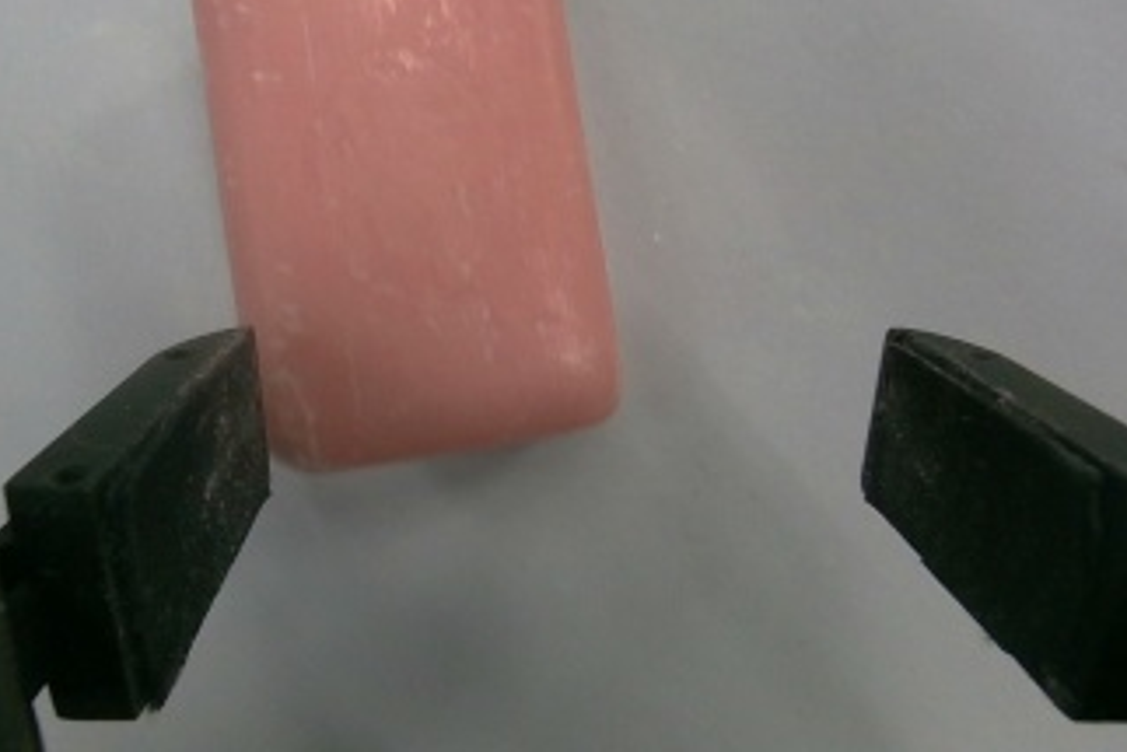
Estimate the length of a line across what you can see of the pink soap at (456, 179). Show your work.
Actual size ≈ 5.0 cm
Edges: (224, 213), (587, 160)
Apparent size = √((587 - 224)² + (213 - 160)²) = 367 px
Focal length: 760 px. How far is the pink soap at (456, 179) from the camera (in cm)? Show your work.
Distance = focal length · actual size / apparent size = 760 · 5.0 / 367 = 10.4 cm
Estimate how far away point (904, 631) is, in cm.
13.2
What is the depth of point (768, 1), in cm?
13.5
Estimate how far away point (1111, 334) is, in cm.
13.6
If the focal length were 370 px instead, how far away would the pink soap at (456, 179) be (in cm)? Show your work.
Distance = focal length · actual size / apparent size = 370 · 5.0 / 367 = 5.0 cm
